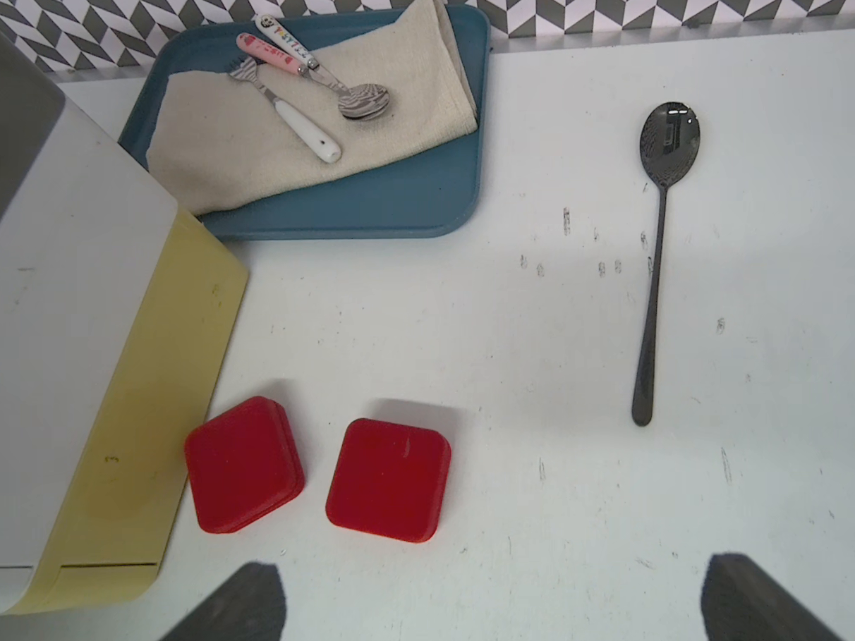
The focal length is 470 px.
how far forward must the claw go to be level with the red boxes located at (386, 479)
About 0.13 m
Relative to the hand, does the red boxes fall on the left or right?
Left
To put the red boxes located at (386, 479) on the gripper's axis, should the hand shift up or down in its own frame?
Down
